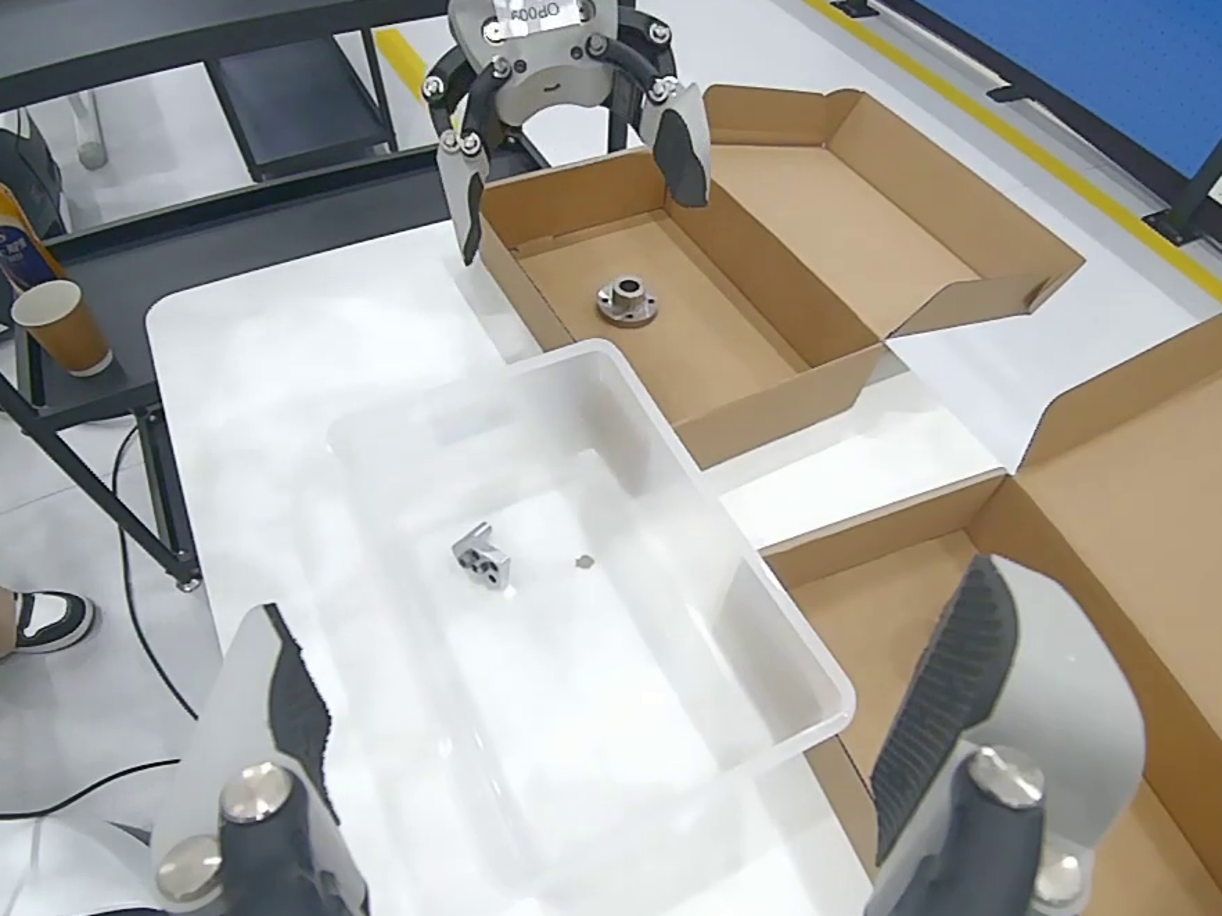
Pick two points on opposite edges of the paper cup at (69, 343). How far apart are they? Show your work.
True size ≈ 11.6 cm
Edge pixels: (35, 285), (89, 377)
Size in pixels = √((89 - 35)² + (377 - 285)²) = 107 px
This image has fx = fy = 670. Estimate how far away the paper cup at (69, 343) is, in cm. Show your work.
Distance = focal length × true size / size in pixels = 670 × 11.6 / 107 = 72.6 cm
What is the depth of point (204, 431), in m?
0.503
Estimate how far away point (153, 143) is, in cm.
164.3
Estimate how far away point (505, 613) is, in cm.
44.6
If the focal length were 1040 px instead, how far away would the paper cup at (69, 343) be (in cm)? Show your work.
Distance = focal length × true size / size in pixels = 1040 × 11.6 / 107 = 112.7 cm
